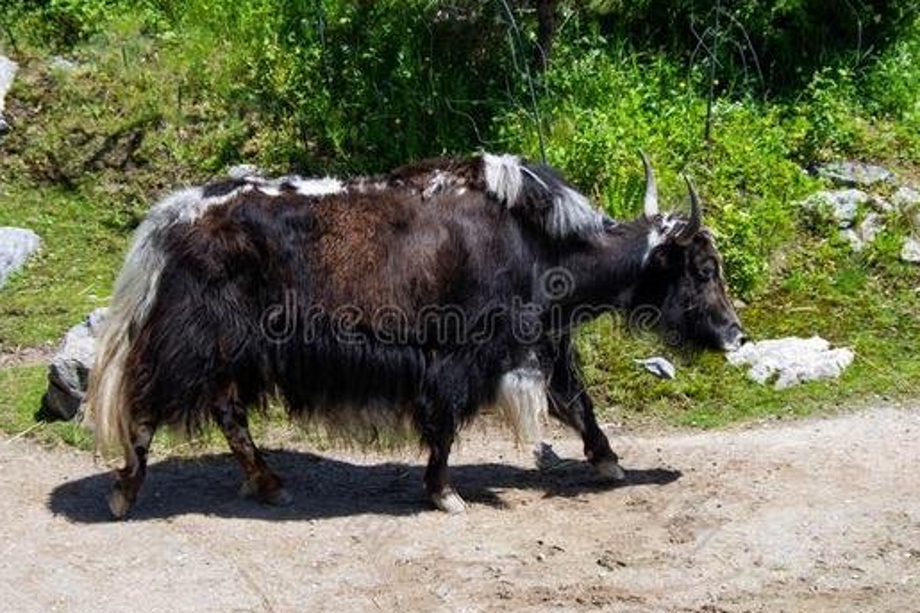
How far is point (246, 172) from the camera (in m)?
9.125
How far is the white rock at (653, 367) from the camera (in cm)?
734.8
